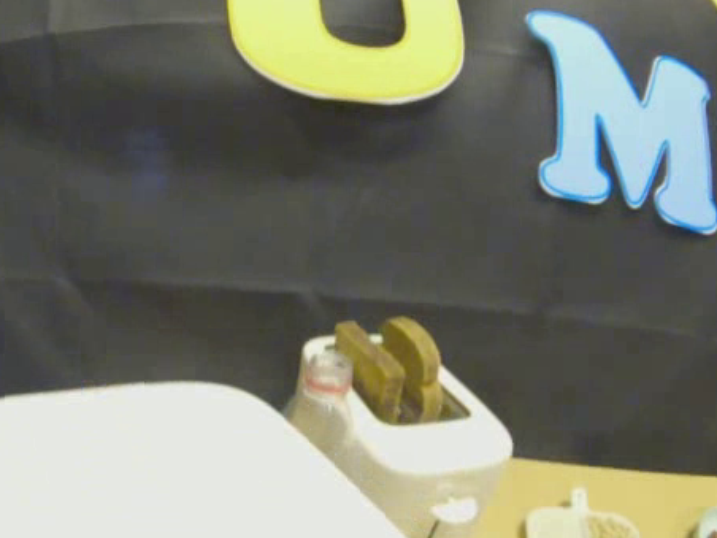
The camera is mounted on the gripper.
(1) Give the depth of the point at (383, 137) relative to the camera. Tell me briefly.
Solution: Roughly 529 mm from the viewpoint.
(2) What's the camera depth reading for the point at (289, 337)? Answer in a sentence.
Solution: The camera is 553 mm from the point at (289, 337).
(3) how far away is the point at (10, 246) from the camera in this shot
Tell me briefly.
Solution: Maybe 511 mm.
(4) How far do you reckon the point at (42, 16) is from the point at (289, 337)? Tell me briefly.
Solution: Straight line: 531 mm.
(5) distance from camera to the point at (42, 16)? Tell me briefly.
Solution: Maybe 465 mm.
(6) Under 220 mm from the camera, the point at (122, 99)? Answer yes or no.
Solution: No
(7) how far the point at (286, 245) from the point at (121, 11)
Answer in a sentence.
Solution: That's roughly 367 mm.
